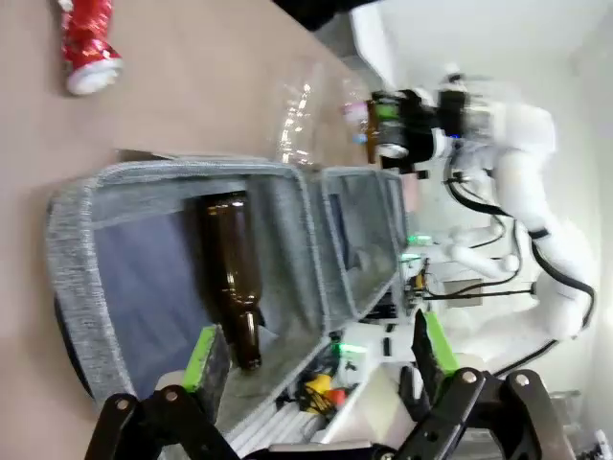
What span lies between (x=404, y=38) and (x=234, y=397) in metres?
3.029

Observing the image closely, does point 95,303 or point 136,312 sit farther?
point 136,312

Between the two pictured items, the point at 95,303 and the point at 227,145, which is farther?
the point at 227,145

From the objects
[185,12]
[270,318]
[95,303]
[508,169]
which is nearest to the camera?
[95,303]

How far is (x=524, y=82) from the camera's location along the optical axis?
8.432 ft

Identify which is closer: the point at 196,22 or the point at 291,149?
the point at 196,22

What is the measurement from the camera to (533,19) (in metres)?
1.846

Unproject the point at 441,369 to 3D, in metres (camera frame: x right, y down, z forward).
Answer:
(0.042, 0.041, 0.097)

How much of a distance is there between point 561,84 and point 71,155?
11.740ft

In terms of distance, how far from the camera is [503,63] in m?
2.646

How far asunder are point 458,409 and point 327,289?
0.397 metres

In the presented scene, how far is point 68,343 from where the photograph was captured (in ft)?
0.621

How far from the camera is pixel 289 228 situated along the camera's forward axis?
42.0 cm

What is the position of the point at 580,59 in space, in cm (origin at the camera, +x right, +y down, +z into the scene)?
(239.7, -153.2, 205.1)

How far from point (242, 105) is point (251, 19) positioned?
0.542 ft

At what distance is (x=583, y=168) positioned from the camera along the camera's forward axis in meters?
2.399

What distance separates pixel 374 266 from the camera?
72.2 cm

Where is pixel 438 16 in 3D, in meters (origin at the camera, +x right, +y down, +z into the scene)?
(0.997, -1.652, 2.133)

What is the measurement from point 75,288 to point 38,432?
124mm

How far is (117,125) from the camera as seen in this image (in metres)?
0.264

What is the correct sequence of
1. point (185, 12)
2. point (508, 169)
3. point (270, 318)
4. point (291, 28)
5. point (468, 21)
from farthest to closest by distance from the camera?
1. point (468, 21)
2. point (291, 28)
3. point (508, 169)
4. point (270, 318)
5. point (185, 12)

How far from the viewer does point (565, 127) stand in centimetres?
243.4

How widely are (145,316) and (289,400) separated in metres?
0.540
